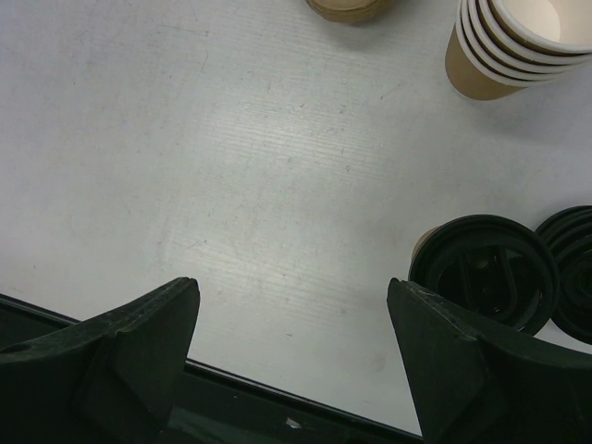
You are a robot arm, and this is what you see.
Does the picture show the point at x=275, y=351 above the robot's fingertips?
no
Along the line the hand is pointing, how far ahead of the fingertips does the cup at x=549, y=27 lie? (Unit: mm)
177 mm
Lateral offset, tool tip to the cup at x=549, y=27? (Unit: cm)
17.7 cm to the right
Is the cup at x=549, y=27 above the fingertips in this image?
yes
